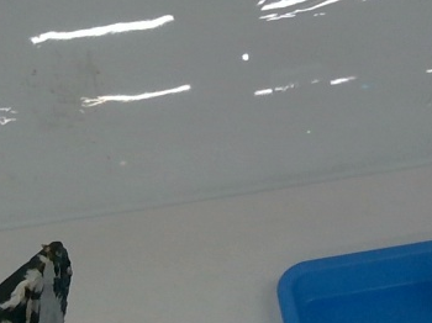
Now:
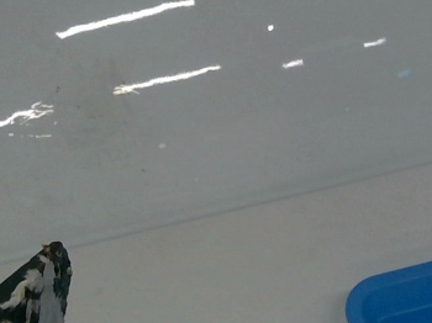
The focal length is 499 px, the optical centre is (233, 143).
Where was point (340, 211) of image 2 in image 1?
[283, 206]
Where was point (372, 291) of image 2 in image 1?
[301, 273]
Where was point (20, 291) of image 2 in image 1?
on the gripper
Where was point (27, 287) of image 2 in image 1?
on the gripper
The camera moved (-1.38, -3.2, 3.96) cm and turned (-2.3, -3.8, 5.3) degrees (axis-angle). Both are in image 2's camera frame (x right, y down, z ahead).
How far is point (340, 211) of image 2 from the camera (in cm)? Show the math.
Same point in image 1: (283, 206)
Lens distortion: small
Corrected for the turn = (283, 206) rotated by (2.3, 3.8, -5.3) degrees = (321, 180)
Parallax in y = 180 - 211 = -31 px
Pixels from centre = 180 - 143 = 37 px
Depth = (focal length * move down - pixels from centre * move ahead) / parallax = (499 * (-3.2) - 37 * 3.96) / (-31) = (-1596.8 - 146.52) / (-31) = -1743.32 / (-31) = 56.2 cm
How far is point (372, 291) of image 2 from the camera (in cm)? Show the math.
Same point in image 1: (301, 273)
Lens distortion: small
Corrected for the turn = (301, 273) rotated by (2.3, 3.8, -5.3) degrees = (345, 245)
Parallax in y = 245 - 291 = -46 px
Pixels from centre = 245 - 143 = 102 px
Depth = (focal length * move down - pixels from centre * move ahead) / parallax = (499 * (-3.2) - 102 * 3.96) / (-46) = (-1596.8 - 403.92) / (-46) = -2000.72 / (-46) = 43.5 cm
